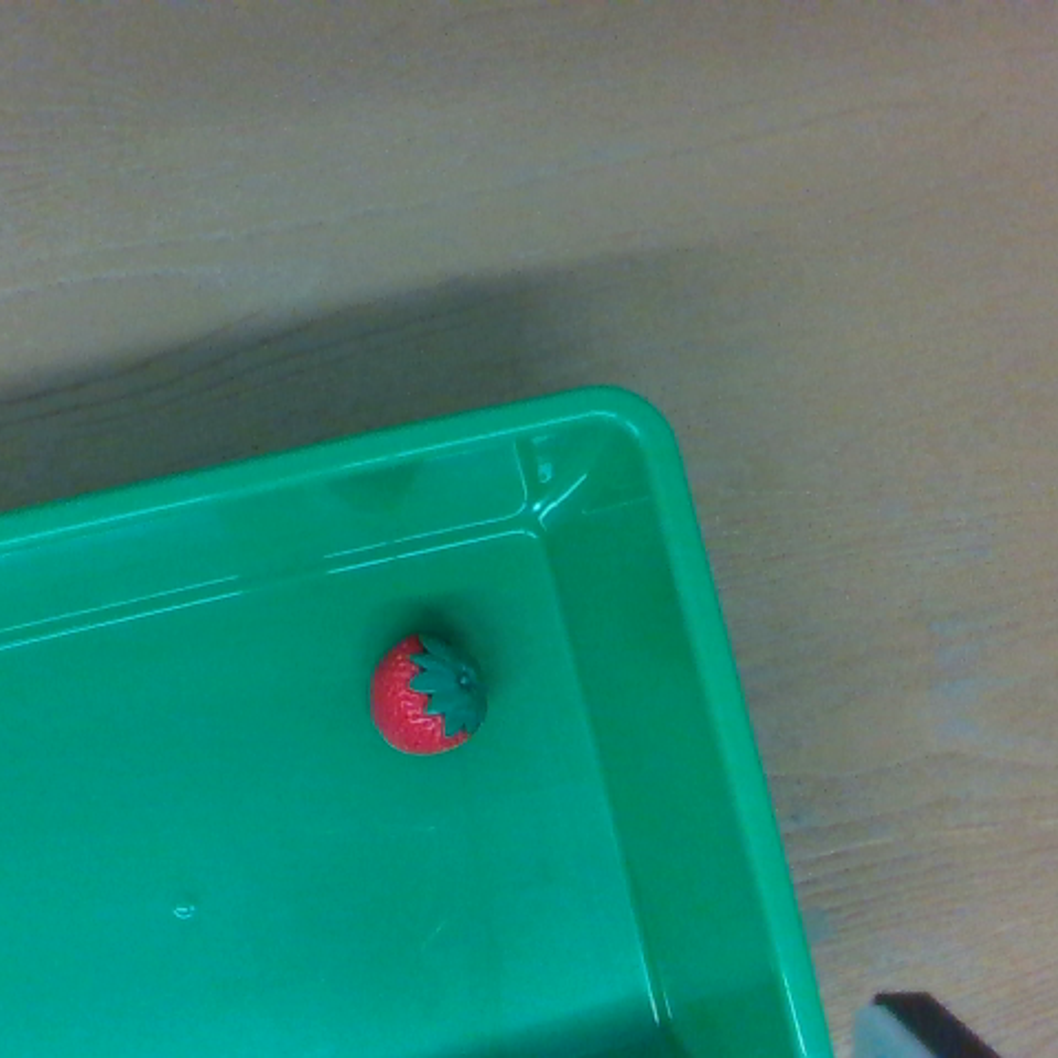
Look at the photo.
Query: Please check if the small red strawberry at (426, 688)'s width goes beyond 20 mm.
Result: Yes.
